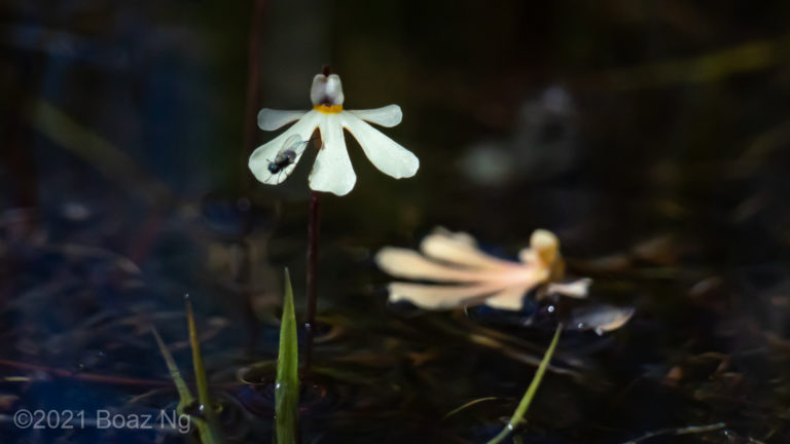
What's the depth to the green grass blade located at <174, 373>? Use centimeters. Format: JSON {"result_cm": 7.5}
